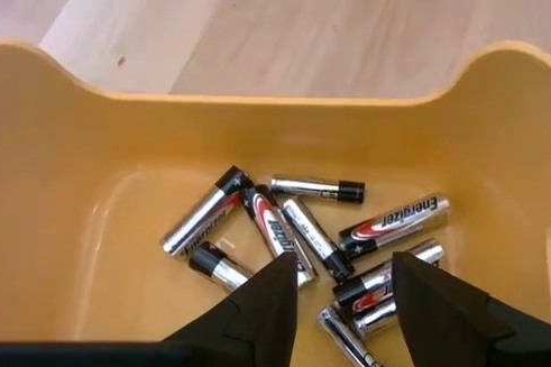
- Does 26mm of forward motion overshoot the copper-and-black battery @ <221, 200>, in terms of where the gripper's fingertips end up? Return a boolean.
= False
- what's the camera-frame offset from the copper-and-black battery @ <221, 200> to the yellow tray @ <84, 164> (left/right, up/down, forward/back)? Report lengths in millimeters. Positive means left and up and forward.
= 66, 17, 2
